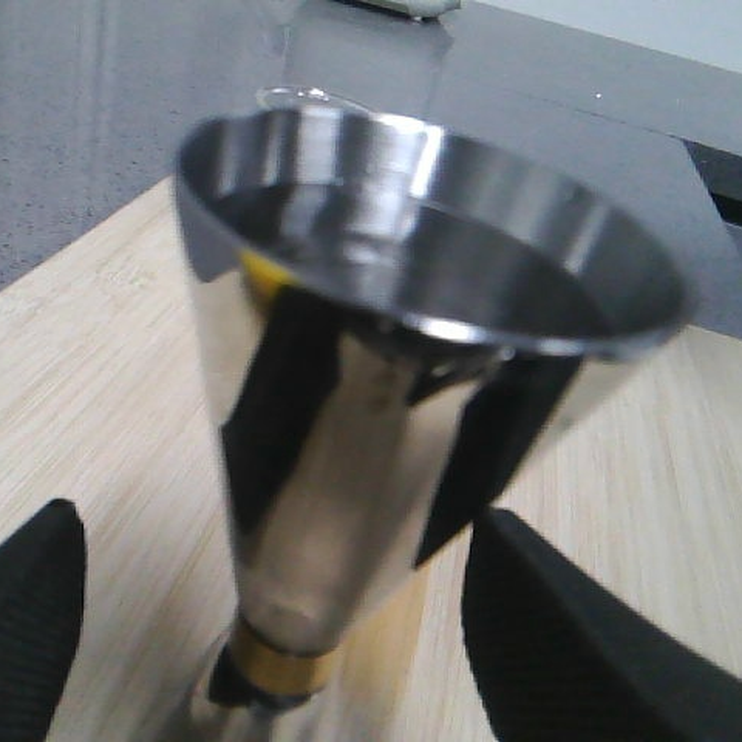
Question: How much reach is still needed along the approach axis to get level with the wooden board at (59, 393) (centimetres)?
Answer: Ignoring sideways offset, the wooden board is ahead of the fingertips along the gripper's axis by 9.7 cm.

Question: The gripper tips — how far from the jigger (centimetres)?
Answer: Right now, the jigger is 5.0 cm from the gripper tips.

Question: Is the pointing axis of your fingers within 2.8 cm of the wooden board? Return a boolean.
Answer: False

